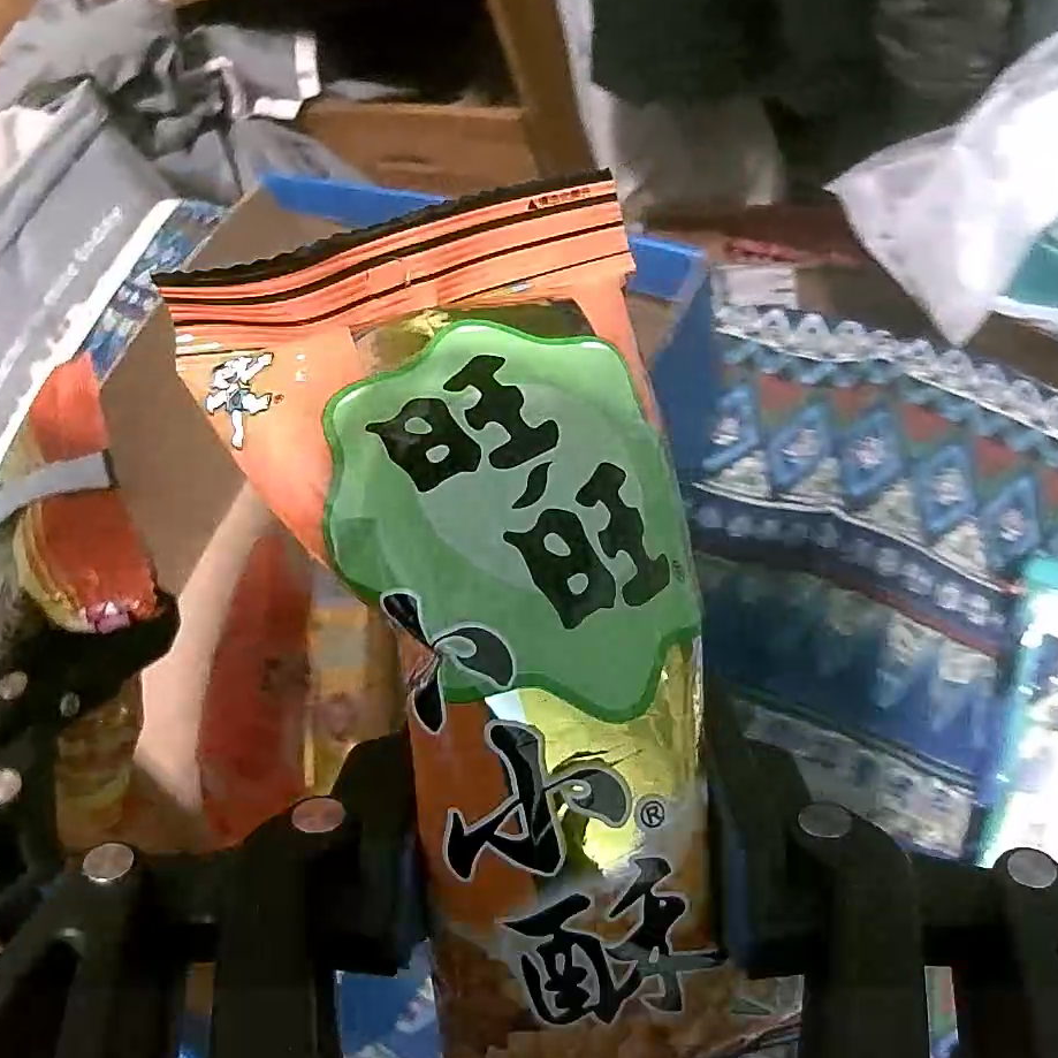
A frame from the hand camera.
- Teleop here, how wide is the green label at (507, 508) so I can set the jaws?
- Somewhere near 4.6 centimeters.
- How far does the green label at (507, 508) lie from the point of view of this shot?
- Depth: 8.7 centimeters.
